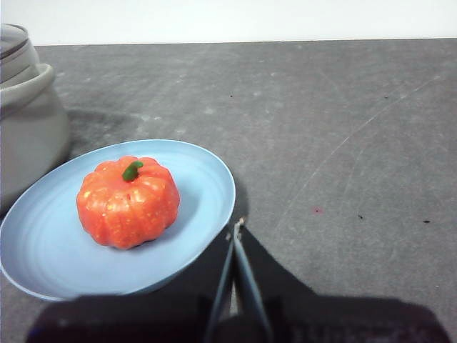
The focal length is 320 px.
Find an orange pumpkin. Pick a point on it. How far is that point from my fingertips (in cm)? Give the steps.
Where the fingertips would meet: pixel (233, 232), depth ≈ 13.4 cm
Orange pumpkin: pixel (127, 200), depth ≈ 24.2 cm
Ahead = object depth - fingertip depth = 24.2 - 13.4 = 10.8 cm
Right of the fingertips ≈ -8.0 cm
Down from the fingertips ≈ -0.3 cm
Straight-line distance = sqrt(ahead^2 + right^2 + down^2) = sqrt(10.8^2 + (-8.0)^2 + (-0.3)^2) = 13.4 cm
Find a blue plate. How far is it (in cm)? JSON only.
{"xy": [53, 260], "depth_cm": 26.5}
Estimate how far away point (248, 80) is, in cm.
55.0
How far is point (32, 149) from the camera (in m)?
0.302
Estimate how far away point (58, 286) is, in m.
0.243
